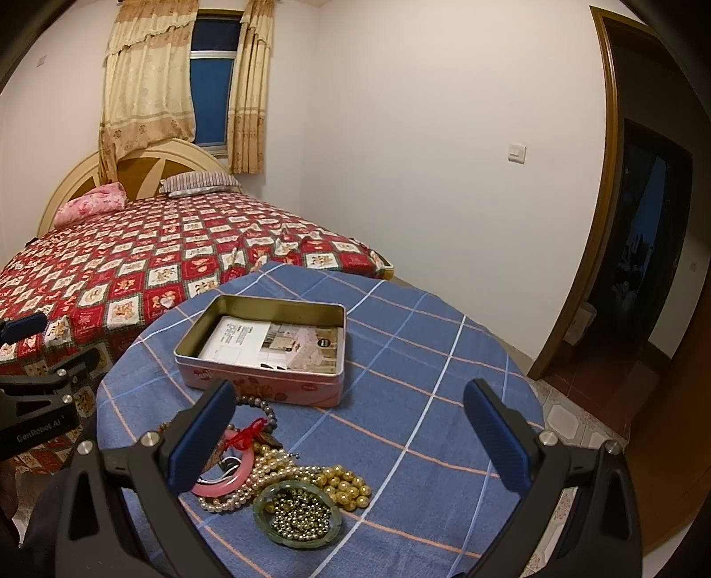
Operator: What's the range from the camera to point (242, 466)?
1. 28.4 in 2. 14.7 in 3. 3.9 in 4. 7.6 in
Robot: 4.
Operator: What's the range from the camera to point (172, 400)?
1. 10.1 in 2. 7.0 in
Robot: 1.
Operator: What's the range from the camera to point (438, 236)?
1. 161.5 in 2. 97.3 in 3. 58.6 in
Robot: 3.
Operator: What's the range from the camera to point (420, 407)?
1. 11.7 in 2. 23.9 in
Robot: 1.
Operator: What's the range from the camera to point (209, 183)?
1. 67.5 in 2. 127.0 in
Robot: 1.
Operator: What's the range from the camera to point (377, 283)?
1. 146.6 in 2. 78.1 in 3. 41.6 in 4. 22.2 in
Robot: 4.
